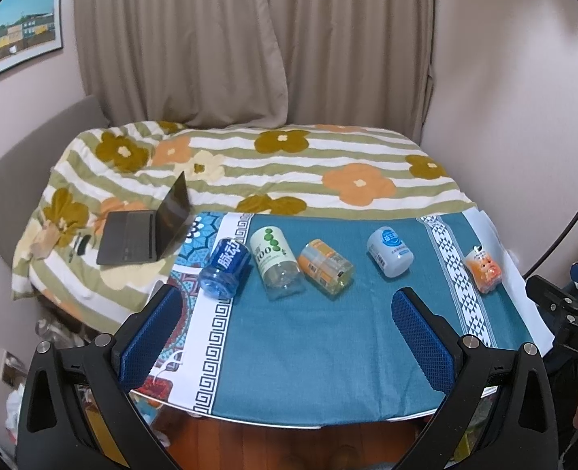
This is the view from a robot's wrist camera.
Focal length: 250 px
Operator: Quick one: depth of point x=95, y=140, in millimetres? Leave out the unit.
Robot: 883
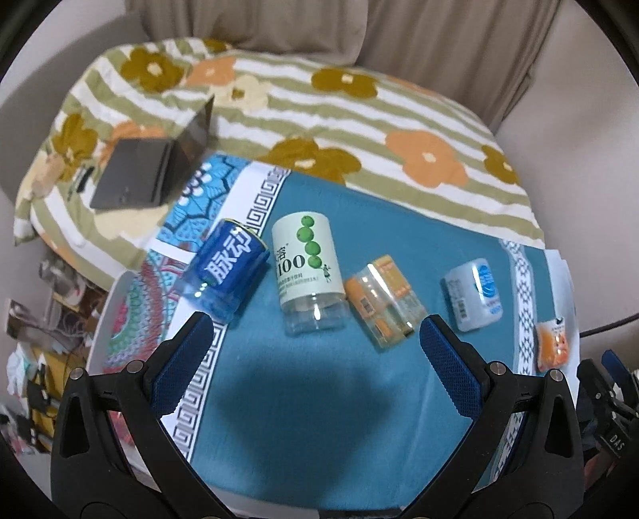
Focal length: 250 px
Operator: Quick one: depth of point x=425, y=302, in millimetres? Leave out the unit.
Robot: 276
